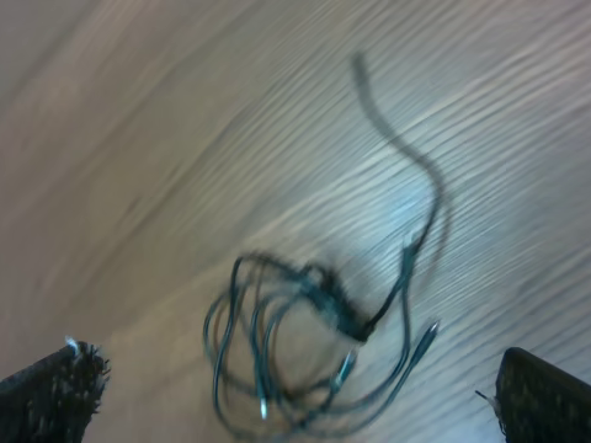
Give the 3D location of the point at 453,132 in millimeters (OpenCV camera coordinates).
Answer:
(138, -78, 343)

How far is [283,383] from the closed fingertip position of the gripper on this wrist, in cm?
32.1

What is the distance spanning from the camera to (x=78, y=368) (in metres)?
0.084

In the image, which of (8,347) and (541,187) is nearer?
(541,187)

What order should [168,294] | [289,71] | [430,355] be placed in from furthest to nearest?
[168,294] → [289,71] → [430,355]

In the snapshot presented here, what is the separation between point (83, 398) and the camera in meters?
0.086

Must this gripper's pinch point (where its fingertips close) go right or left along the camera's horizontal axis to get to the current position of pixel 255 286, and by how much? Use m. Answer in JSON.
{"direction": "left", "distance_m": 0.042}

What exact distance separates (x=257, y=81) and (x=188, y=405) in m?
0.350

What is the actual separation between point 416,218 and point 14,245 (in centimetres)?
51.8

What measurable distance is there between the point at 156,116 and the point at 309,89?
185mm

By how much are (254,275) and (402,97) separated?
22.2cm

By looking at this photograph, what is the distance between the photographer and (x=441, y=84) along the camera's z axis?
34.8 centimetres

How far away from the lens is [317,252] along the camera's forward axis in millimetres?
383

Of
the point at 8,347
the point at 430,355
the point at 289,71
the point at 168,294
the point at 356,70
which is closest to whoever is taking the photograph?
the point at 430,355

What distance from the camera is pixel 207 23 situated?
44.0cm

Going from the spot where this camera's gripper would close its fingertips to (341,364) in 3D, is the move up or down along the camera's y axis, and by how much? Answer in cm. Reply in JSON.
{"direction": "down", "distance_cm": 9.9}

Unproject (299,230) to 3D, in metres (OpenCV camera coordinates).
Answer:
(0.005, 0.009, 0.391)

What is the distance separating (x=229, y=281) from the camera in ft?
1.366

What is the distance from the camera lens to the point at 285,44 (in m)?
0.406

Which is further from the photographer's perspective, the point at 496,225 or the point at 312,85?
the point at 312,85

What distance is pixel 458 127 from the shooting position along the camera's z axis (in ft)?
1.121

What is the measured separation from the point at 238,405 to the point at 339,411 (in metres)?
0.106

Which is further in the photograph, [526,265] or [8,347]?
[8,347]

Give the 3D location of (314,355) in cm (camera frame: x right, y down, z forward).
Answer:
(1.9, 12.7, 38.0)

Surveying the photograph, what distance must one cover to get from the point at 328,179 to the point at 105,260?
288 mm

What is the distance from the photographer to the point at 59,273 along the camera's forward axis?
50.6 centimetres

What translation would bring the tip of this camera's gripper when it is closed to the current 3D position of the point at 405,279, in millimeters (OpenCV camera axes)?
(96, 17, 257)
